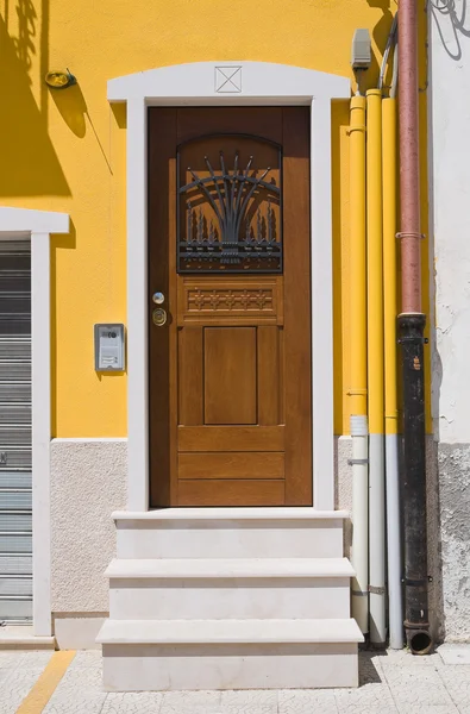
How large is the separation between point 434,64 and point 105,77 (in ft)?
6.18

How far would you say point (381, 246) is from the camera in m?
4.42

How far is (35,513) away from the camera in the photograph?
4426 millimetres

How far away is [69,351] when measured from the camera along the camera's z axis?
4.45 m

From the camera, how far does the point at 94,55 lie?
14.6 feet

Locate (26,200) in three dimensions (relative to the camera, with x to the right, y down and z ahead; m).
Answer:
(-1.20, -0.90, 4.46)

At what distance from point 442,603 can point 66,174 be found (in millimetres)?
3243

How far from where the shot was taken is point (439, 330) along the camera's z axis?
14.4 feet

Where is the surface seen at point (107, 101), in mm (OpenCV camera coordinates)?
(-729, -1461, 4449)

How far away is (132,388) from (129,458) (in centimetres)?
39

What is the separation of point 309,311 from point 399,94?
132 cm

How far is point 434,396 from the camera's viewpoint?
4.41m

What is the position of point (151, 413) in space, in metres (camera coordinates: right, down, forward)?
(-0.48, 0.33, 4.51)

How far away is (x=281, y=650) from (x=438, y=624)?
1.06 meters

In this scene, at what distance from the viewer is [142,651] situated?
3.85 m

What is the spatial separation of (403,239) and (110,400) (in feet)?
6.19

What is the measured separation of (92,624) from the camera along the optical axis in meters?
4.40

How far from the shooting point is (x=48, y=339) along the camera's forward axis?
4430mm
